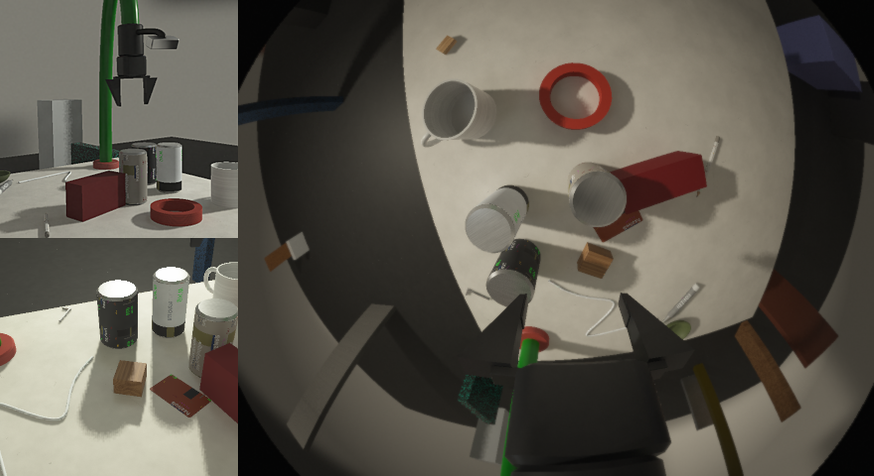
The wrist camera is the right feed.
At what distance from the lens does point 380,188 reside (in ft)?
3.530

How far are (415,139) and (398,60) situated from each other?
3.844ft

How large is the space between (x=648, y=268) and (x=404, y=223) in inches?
55.61

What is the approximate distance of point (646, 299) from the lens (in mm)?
448

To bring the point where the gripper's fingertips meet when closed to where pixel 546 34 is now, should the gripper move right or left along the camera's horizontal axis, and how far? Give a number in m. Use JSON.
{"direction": "left", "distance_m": 0.029}

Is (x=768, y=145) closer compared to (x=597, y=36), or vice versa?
(x=597, y=36)

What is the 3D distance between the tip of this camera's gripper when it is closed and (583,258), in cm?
21.7

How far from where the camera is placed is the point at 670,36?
0.221 metres

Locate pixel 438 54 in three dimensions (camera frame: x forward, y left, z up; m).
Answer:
(0.246, 0.209, 0.327)

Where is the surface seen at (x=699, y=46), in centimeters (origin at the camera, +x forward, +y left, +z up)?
(21.9, -25.8, 34.4)

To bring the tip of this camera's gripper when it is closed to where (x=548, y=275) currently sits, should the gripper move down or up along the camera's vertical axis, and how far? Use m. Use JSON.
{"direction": "down", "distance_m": 0.028}

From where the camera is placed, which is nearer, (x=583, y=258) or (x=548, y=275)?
(x=583, y=258)

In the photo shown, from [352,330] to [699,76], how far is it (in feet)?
8.286

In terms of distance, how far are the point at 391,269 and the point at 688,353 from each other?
73.18 inches

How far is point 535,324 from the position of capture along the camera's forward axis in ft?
1.600

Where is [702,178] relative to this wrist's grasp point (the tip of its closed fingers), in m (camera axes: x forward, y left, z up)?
(0.096, -0.199, 0.135)

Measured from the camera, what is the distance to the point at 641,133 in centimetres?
30.5

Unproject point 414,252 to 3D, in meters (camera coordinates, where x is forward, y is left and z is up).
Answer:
(1.269, 0.968, -0.099)

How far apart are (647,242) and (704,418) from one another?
254.8cm

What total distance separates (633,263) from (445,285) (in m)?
1.376

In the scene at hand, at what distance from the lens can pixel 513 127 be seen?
0.311 m

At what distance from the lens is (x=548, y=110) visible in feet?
0.911

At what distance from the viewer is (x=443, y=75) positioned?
0.266 m

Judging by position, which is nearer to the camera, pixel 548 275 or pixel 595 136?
pixel 595 136

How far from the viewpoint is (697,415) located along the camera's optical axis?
55.48 inches
